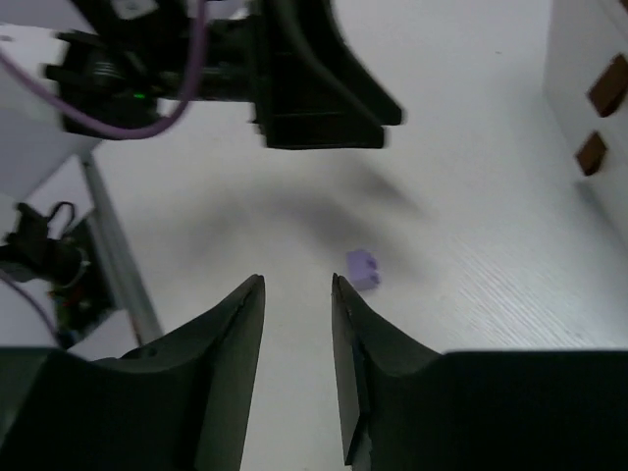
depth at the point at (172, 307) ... 50.1 centimeters.
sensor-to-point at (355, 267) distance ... 37.6 centimeters.
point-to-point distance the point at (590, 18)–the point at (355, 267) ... 26.1 centimeters.
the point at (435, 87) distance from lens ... 46.0 centimeters.
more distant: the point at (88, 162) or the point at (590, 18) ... The point at (88, 162).
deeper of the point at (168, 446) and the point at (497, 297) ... The point at (497, 297).
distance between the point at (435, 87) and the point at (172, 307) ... 43.0 centimeters.
